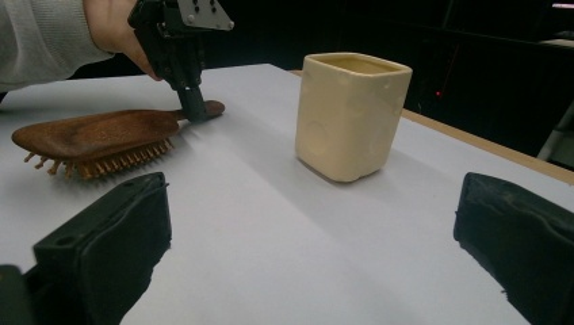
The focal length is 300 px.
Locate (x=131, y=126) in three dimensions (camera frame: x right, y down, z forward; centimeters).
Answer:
(-14.8, -3.4, 28.0)

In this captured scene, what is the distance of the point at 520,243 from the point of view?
7.0 cm

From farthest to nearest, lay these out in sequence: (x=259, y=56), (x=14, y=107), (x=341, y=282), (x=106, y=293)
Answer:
(x=259, y=56), (x=14, y=107), (x=341, y=282), (x=106, y=293)

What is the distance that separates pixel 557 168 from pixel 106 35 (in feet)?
1.926

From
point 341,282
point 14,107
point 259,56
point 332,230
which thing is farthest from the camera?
point 259,56

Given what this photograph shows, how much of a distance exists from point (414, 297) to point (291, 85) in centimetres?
45.8

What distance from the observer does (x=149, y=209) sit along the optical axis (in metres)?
0.075

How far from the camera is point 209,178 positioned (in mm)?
290

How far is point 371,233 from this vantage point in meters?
0.238

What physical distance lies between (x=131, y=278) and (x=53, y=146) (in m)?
0.238

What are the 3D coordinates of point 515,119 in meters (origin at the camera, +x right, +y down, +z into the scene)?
(1.090, -0.202, 1.392)

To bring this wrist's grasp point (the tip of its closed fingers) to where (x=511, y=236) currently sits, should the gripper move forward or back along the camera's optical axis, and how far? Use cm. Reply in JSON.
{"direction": "back", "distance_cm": 4.0}

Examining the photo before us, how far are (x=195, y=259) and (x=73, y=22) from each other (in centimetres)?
29.3

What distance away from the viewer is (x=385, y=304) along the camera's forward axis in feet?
0.604

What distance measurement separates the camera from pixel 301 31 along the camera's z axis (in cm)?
131.9

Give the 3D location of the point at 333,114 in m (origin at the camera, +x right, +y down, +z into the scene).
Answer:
(0.042, -0.042, 0.261)

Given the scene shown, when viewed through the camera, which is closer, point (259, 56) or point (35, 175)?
point (35, 175)

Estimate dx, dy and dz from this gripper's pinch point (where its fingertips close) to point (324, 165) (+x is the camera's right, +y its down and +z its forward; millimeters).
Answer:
(28, -3, 179)

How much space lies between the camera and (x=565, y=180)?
1.211 ft

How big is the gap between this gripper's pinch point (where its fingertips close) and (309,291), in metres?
0.108

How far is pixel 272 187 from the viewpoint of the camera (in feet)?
0.931

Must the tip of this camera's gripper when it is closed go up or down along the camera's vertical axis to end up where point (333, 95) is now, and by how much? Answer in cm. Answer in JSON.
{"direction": "up", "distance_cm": 6.4}

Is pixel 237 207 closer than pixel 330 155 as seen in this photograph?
Yes

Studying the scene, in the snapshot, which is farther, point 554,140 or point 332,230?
point 554,140

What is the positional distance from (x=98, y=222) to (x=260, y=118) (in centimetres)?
37.5

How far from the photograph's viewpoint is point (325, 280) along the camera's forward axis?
0.644ft

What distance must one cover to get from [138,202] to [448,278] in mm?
213
